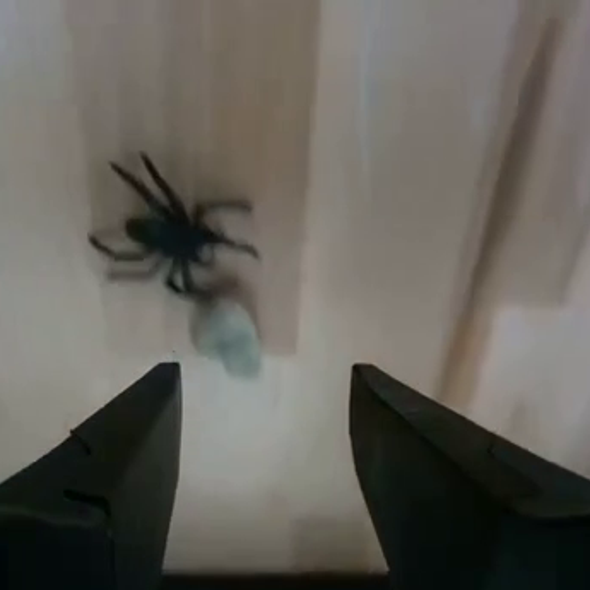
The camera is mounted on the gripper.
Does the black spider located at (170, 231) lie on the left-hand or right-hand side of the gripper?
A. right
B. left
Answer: B.
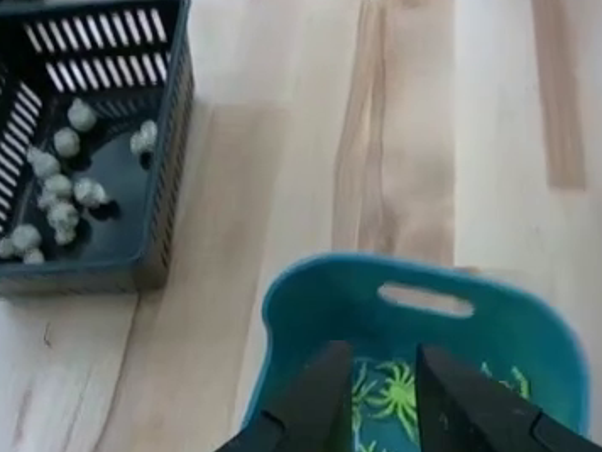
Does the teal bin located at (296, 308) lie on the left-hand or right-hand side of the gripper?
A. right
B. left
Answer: B.
